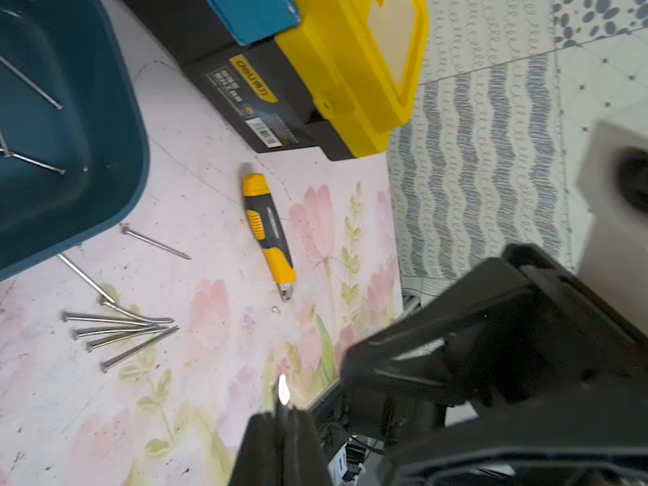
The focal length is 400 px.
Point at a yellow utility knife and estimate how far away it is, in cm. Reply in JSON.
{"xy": [263, 214], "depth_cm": 43.9}
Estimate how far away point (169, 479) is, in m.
0.359
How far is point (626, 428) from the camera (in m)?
0.114
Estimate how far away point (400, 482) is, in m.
0.124
